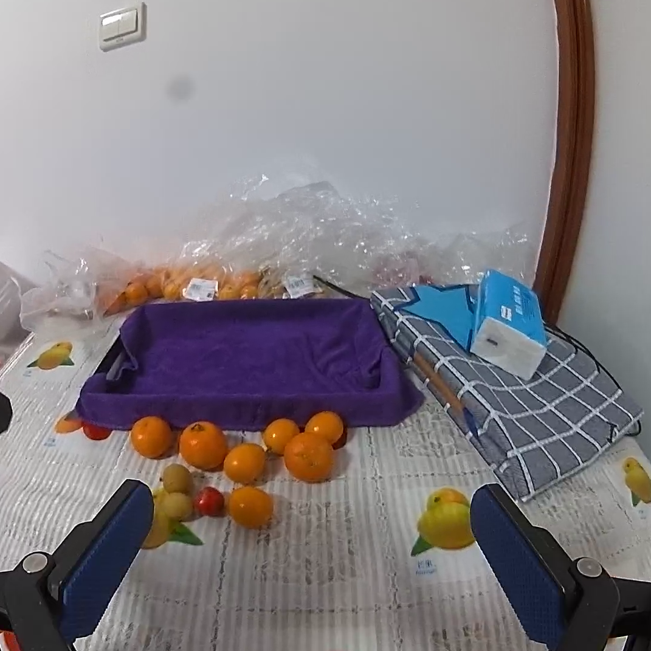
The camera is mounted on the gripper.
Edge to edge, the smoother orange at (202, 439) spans 4.3 cm.
